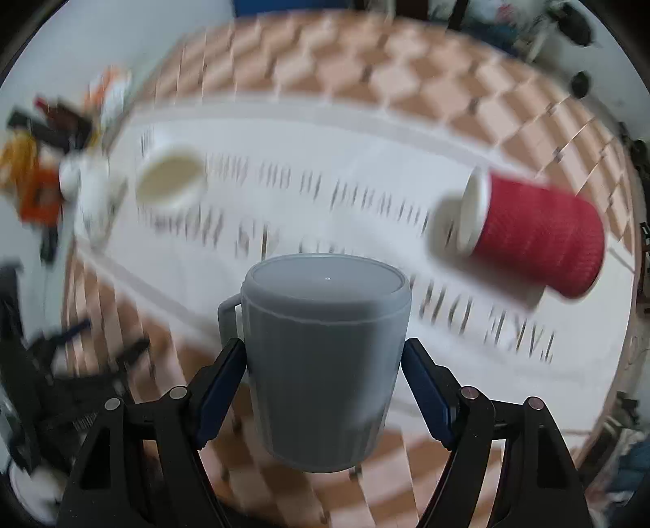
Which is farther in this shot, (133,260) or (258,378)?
(133,260)

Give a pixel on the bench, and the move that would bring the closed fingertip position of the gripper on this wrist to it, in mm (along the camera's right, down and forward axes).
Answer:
(366, 134), offset (38, -164, 69)

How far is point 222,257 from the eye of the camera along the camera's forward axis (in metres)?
0.209

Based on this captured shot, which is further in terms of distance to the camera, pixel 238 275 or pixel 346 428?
pixel 238 275

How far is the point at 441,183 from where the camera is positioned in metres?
0.185

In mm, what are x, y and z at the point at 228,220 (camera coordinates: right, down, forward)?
(-85, -50, 211)

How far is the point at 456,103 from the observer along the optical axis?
187mm

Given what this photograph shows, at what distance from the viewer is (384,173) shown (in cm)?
19.3

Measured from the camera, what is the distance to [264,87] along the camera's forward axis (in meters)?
0.222

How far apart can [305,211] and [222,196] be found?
8.5cm

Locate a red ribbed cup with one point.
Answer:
(540, 232)

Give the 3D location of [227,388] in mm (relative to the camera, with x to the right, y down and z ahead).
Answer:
(-38, 44, 87)

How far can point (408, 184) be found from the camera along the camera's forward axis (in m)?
0.189

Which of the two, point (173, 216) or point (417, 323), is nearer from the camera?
point (417, 323)

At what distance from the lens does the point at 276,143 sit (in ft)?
0.692

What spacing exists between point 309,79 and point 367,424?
1.009 feet

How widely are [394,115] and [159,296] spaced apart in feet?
0.962

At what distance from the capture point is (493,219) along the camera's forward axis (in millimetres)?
118

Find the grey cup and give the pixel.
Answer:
(325, 357)

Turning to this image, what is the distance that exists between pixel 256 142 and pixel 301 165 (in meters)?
0.058
